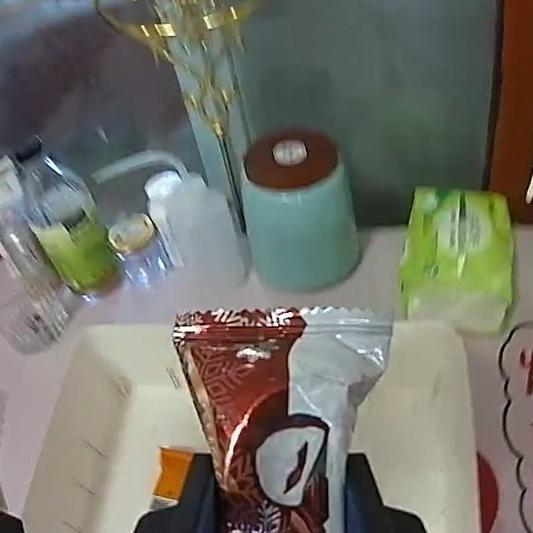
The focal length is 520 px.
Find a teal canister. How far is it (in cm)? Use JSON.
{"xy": [299, 218], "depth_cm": 44.7}
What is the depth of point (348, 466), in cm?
10.4
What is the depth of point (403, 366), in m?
0.41
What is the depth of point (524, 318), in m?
0.46
